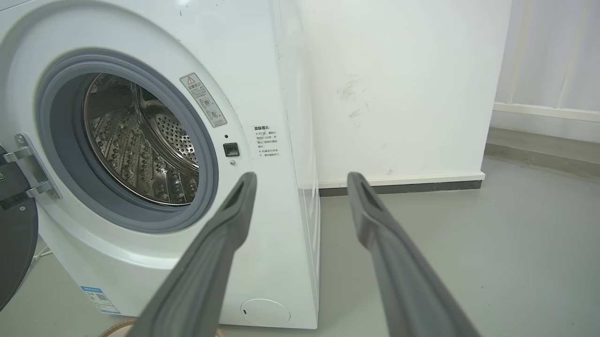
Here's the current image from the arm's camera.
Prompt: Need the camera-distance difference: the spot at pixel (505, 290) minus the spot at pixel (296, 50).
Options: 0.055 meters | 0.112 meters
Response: 0.112 meters

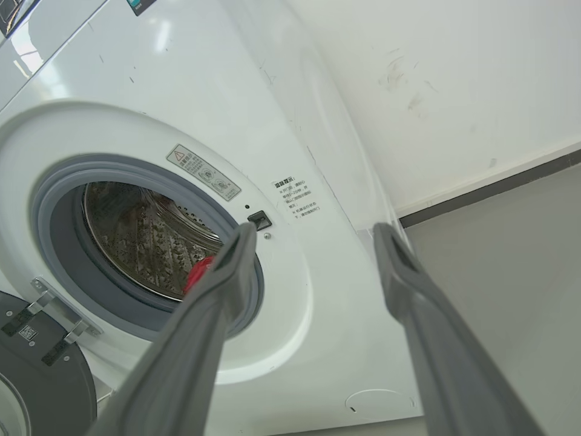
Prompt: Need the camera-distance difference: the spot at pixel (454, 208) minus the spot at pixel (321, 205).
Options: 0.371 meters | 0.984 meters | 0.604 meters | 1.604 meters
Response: 0.604 meters

